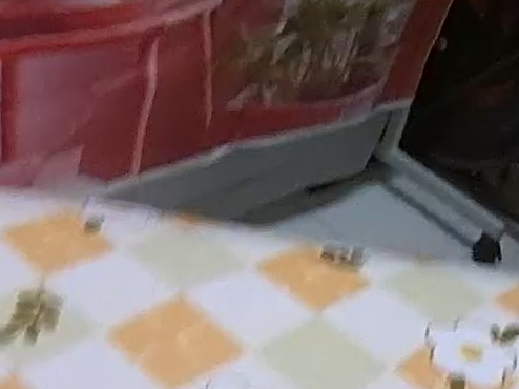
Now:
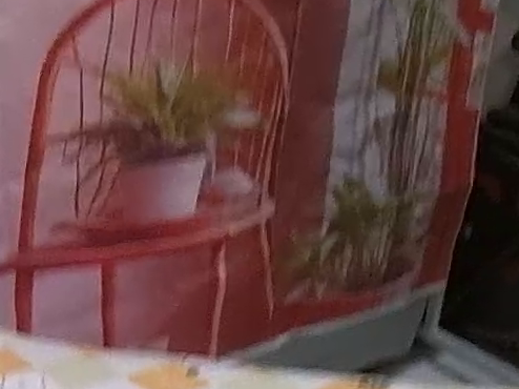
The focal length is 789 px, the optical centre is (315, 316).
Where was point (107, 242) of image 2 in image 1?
[10, 32]
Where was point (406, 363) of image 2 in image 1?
[356, 183]
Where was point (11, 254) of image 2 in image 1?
out of view
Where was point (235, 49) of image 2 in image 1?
out of view
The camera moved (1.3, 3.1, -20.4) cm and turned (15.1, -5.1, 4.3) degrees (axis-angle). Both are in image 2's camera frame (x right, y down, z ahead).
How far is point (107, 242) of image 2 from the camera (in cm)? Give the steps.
In image 1: (10, 32)
Lens distortion: too large to triangulate
Depth by eye ≈ 101.5 cm
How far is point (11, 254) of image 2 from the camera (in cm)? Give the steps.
In image 1: out of view, so can't triangulate
Depth by eye ≈ 91.9 cm
